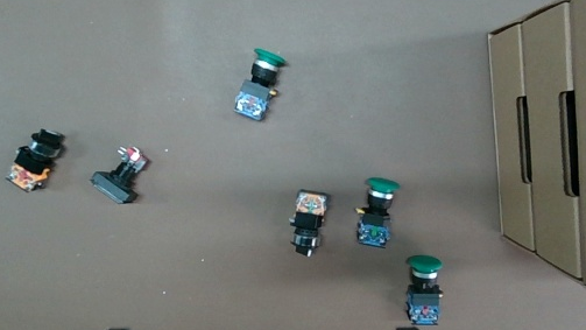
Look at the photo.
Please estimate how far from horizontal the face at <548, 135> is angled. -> roughly 90 deg
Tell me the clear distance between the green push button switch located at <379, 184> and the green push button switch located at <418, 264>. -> roughly 87 millimeters
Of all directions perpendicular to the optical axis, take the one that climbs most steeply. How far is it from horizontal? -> roughly 6 deg
